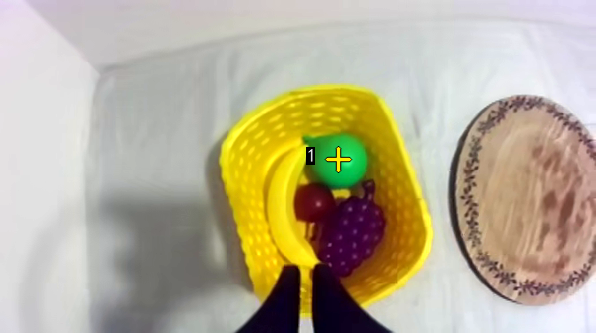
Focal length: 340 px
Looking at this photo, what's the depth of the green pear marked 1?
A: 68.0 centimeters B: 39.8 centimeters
B

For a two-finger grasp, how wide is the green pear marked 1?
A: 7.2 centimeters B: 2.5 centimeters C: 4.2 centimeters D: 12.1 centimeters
A

